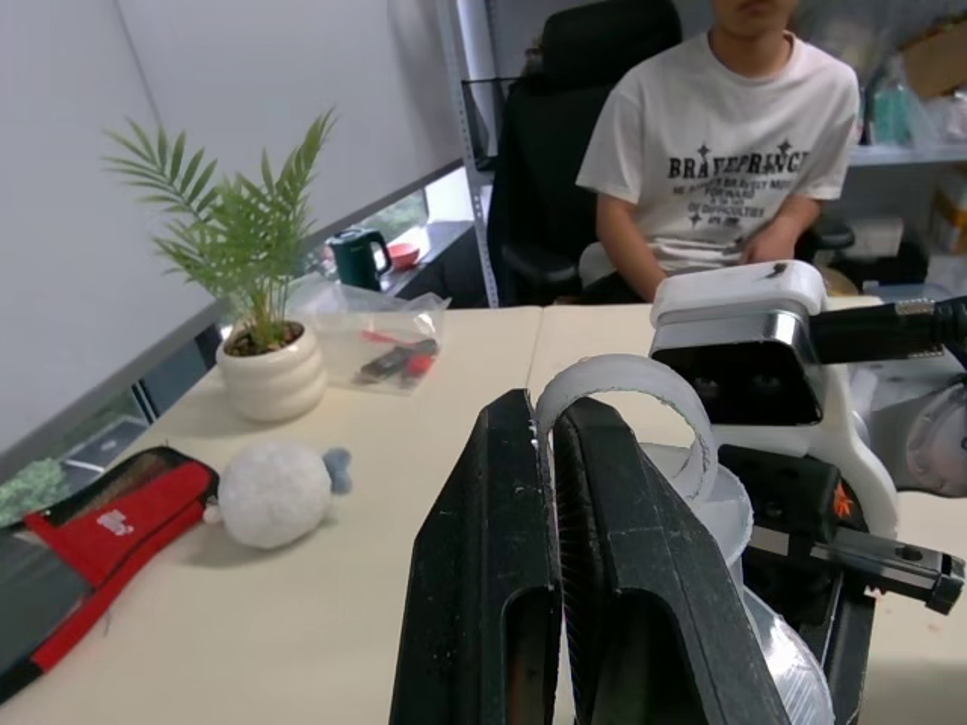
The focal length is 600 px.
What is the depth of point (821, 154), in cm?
106.7
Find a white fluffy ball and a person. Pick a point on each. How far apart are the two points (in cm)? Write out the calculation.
White fluffy ball: at (275, 493), depth ~ 40.3 cm
Person: at (726, 136), depth ~ 104.9 cm
Gap across the image ~ 75.8 cm
Depth gap = 104.9 - 40.3 = 64.6 cm
Total distance = sqrt(gap across the image**2 + depth gap**2) = sqrt(75.8**2 + 64.6**2) = 99.6 cm
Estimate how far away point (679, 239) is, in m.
1.136
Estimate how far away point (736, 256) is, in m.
1.105
